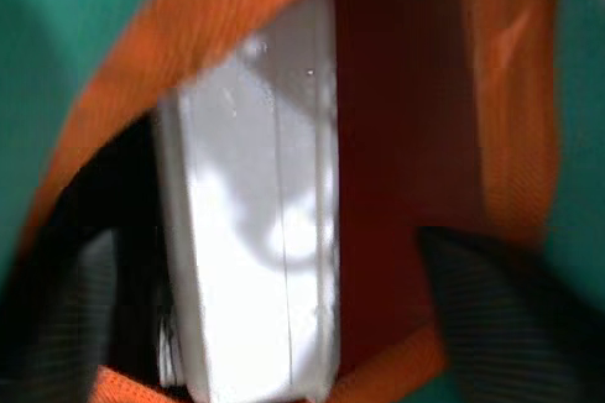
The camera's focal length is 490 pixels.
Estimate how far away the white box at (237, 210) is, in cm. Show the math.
Real size: about 3.1 cm
Edges: (163, 212), (338, 209)
Size in pixels = sqrt((338 - 163)^2 + (212 - 209)^2) = 175 px
Depth = focal length * real size / size in pixels = 490 * 3.1 / 175 = 8.7 cm
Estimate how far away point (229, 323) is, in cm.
8.8
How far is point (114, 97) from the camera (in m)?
0.068
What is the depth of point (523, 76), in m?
0.072
